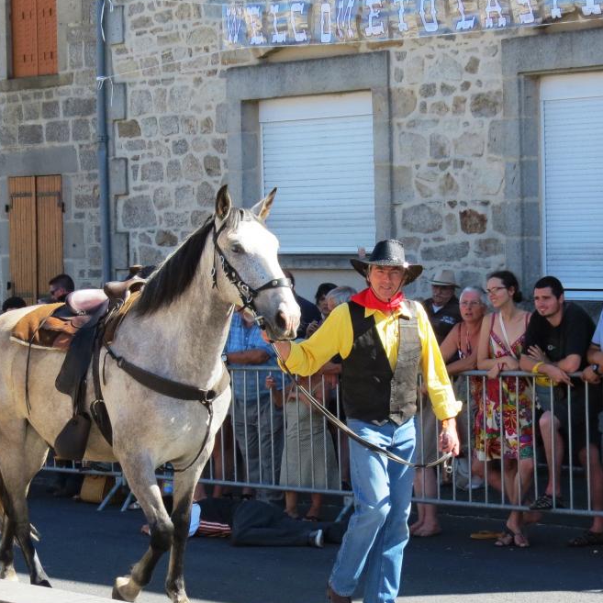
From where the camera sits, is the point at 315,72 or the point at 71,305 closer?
the point at 71,305

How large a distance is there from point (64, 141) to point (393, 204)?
5.02 meters

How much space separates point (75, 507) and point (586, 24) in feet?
19.1

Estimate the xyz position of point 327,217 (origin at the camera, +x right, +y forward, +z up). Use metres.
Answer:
(0.25, 15.19, 0.84)

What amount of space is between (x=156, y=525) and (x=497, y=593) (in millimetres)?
2072

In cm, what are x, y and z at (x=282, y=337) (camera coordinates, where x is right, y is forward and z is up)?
(-9, 694, -16)

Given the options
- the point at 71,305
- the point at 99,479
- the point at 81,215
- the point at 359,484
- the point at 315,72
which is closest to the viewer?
the point at 359,484

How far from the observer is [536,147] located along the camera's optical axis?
13493mm

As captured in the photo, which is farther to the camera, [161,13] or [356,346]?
[161,13]

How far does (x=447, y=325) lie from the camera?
11.3 meters

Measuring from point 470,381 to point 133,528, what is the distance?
2.69 m

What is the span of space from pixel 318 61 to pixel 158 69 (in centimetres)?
221

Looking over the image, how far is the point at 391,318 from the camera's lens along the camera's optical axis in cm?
747

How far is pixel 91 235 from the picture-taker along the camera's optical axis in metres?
17.5

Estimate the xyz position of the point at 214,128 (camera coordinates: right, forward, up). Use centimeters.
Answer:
(-90, 1583, 179)

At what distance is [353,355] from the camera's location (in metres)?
7.41

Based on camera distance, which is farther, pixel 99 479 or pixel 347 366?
pixel 99 479

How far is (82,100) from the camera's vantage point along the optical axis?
17.6 meters

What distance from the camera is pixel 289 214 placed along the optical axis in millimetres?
15545

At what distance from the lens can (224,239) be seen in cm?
728

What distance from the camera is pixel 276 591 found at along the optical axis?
28.4 ft

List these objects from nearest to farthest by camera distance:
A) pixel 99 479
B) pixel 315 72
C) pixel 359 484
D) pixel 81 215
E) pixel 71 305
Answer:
1. pixel 359 484
2. pixel 71 305
3. pixel 99 479
4. pixel 315 72
5. pixel 81 215

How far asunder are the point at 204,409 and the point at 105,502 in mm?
4462
